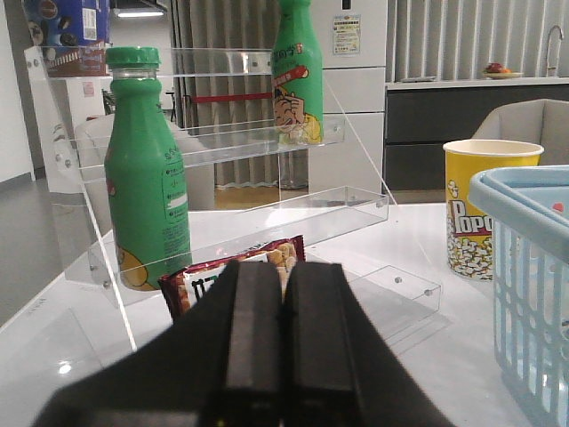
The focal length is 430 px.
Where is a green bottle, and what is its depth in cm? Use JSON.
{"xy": [145, 173], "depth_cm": 35.7}
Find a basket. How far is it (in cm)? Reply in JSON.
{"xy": [524, 199], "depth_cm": 31.1}
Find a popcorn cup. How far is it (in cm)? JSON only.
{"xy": [468, 156], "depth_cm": 55.0}
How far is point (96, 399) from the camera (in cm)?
5.7
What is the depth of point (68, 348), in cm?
47.9
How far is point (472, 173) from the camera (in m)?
0.556
